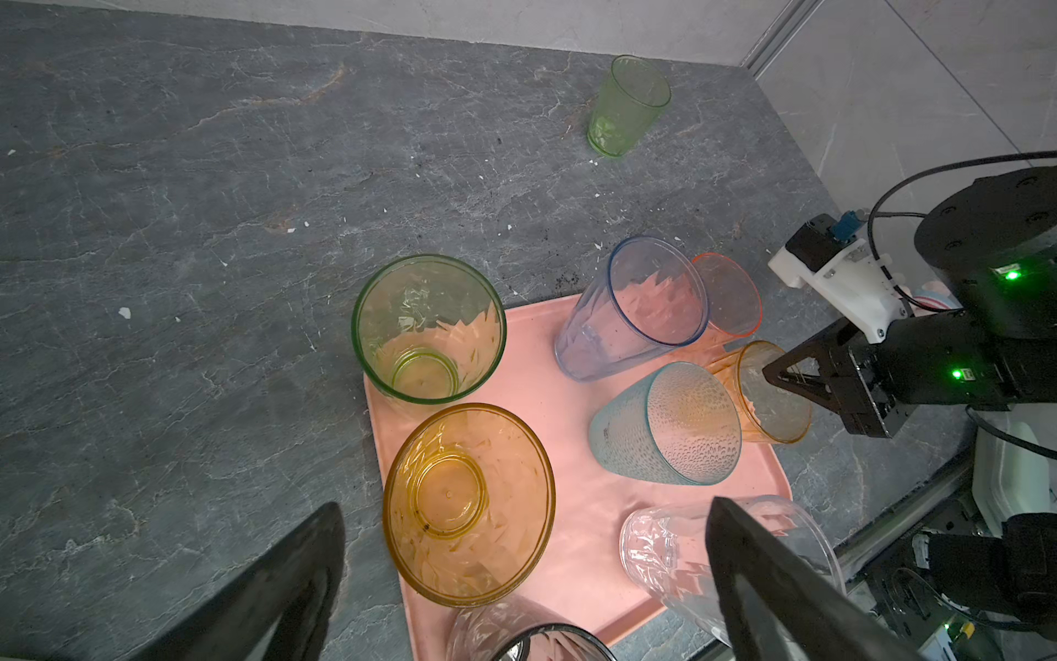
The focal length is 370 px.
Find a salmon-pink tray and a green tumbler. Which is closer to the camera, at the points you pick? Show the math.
Salmon-pink tray: at (578, 581), depth ≈ 30.5 cm
Green tumbler: at (614, 139), depth ≈ 49.0 cm
Depths: 30.5 < 49.0
Closer to the camera: salmon-pink tray
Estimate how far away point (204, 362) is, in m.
0.288
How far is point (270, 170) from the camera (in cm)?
36.4
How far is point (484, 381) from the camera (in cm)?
20.2
